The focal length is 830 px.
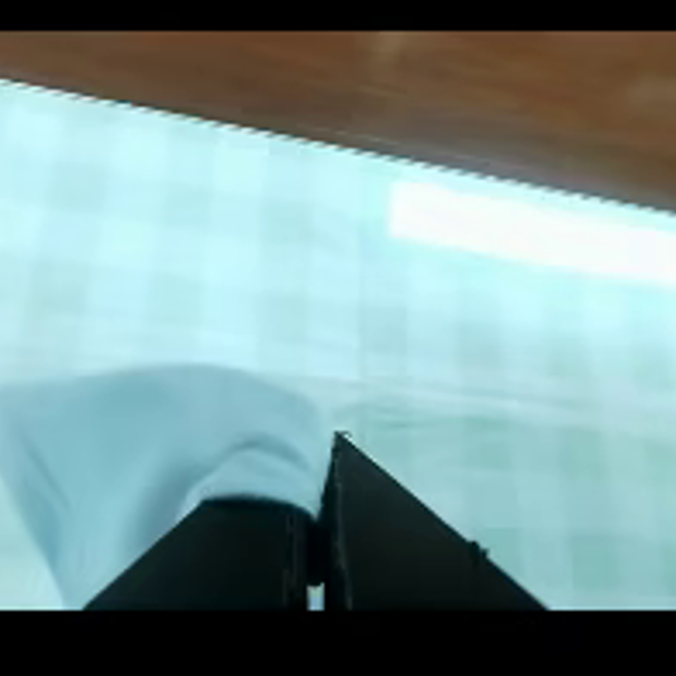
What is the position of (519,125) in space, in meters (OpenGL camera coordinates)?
(0.139, 0.163, -0.636)

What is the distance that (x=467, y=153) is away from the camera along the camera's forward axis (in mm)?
674

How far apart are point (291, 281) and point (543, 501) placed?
0.24m

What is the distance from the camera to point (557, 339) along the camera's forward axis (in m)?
0.66

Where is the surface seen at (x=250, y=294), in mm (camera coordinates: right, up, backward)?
(-63, 31, -594)

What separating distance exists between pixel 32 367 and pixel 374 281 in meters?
0.25

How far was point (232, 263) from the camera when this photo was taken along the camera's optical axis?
0.60m

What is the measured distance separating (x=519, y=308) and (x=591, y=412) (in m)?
0.10

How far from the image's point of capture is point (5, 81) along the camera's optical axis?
0.60m

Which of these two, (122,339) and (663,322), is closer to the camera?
(122,339)

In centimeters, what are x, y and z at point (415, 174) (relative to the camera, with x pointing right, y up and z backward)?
(6.4, 13.6, -68.6)

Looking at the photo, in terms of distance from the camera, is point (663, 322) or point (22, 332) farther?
point (663, 322)

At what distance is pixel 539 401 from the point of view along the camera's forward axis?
0.63 metres

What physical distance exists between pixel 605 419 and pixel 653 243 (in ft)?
0.61

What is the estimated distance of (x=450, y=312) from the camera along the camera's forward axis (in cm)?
64.0

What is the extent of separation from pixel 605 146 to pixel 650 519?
289 millimetres

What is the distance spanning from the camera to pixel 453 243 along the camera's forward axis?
66.9cm

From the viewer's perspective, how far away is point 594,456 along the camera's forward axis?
2.044ft

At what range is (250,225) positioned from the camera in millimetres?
618

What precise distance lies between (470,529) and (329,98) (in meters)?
0.33
